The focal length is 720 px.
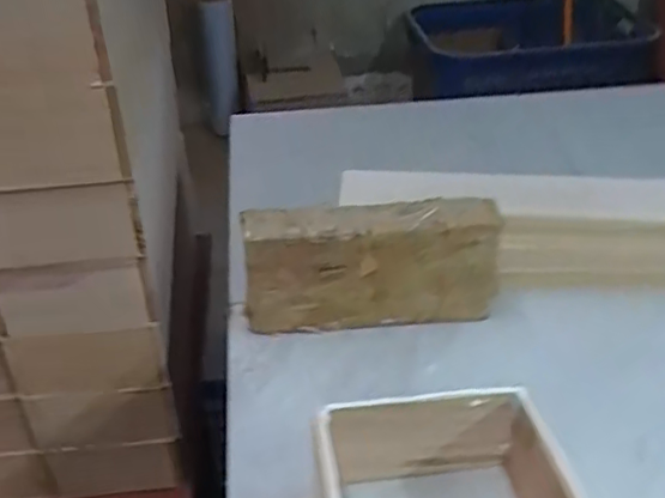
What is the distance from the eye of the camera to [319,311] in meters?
0.602

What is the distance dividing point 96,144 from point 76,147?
0.072 ft

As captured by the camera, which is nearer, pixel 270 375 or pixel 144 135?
pixel 270 375

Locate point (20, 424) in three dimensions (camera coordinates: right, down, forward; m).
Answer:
(-0.306, 0.173, 0.689)

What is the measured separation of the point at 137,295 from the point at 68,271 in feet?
0.203

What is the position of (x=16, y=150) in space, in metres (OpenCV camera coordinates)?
(-0.292, -0.091, 0.648)

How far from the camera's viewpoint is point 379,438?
453mm

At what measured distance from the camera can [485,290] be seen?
23.90 inches

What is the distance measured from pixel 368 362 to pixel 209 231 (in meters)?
0.664

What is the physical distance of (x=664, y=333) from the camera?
60.7 cm

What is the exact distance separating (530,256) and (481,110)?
34.4cm

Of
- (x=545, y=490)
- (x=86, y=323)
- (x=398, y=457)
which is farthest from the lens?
(x=86, y=323)

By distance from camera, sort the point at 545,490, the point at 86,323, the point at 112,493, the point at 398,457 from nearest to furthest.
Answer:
the point at 545,490 → the point at 398,457 → the point at 86,323 → the point at 112,493

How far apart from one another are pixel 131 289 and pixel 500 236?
0.316 metres

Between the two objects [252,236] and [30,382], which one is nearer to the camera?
[252,236]

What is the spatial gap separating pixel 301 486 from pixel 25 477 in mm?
395

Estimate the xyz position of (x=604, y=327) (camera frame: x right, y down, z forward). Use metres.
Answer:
(0.227, 0.065, 0.608)

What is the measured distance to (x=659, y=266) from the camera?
0.650 meters

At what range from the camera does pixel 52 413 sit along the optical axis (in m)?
0.685

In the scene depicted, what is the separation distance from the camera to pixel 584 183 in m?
0.654

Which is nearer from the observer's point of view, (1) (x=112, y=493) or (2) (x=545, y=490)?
(2) (x=545, y=490)

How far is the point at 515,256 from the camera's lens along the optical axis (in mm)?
612

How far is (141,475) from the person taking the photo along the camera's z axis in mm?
755
